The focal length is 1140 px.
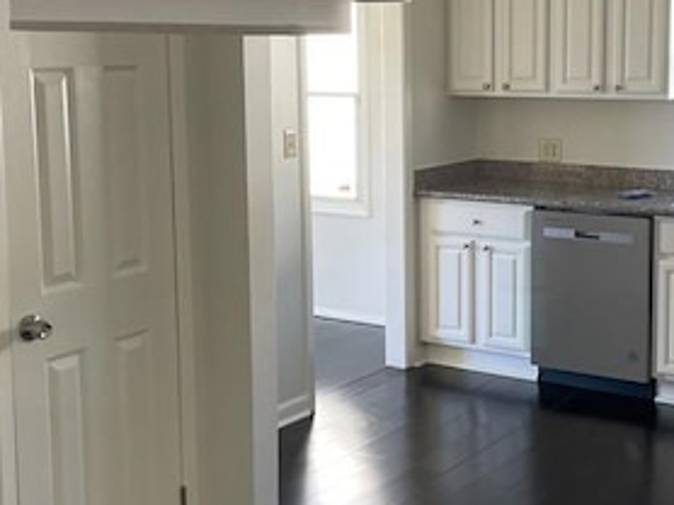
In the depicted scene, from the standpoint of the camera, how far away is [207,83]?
346cm

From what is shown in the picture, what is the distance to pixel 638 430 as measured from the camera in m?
4.82

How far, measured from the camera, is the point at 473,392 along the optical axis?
5.43 meters

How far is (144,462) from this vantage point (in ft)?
11.6

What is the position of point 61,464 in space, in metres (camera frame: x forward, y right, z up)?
(3.25, -0.75, -0.58)

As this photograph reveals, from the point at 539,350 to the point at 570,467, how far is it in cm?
103

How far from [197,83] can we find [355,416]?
2118mm

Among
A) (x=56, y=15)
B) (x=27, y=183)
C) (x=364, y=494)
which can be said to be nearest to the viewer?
(x=56, y=15)

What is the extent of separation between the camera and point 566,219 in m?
5.21

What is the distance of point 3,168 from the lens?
2.98 m

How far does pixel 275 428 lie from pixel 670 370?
2195 millimetres

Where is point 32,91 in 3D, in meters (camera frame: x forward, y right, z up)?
(3.05, -0.79, 0.42)

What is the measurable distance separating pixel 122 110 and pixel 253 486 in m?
1.21

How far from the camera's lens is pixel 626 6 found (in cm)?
529

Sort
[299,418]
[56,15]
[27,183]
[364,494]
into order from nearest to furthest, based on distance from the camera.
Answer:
[56,15] → [27,183] → [364,494] → [299,418]

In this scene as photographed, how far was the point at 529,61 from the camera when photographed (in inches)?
222

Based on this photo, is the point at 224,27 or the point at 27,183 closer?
the point at 224,27

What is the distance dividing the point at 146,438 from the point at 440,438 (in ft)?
5.33

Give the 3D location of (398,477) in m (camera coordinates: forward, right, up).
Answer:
(4.38, 0.24, -0.85)

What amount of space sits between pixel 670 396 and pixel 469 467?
1.25m

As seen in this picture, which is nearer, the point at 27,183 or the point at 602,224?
the point at 27,183

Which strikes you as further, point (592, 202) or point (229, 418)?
point (592, 202)

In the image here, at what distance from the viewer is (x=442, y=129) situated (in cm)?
593
